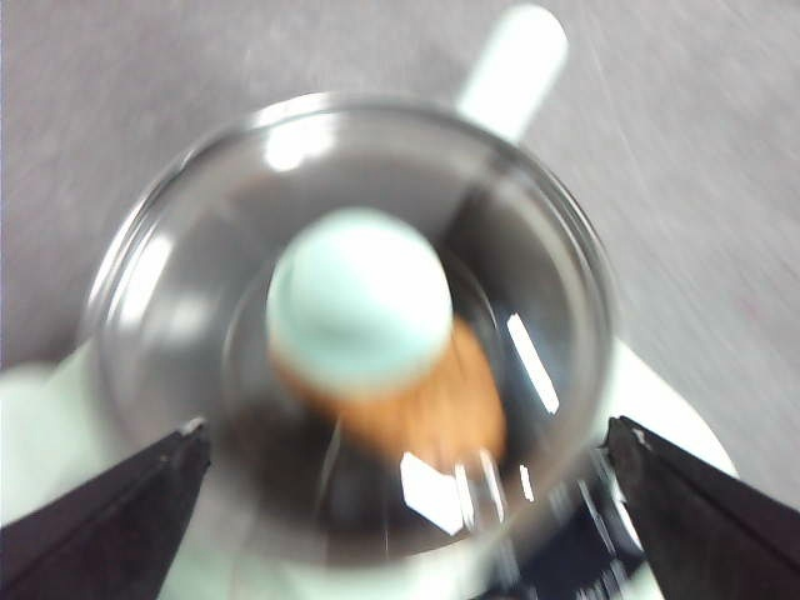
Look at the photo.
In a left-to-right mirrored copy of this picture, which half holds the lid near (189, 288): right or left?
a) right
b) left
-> a)
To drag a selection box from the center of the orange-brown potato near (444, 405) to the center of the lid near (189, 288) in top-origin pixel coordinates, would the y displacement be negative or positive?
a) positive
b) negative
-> b)
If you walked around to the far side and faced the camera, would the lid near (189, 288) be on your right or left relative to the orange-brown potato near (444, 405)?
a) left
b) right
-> b)
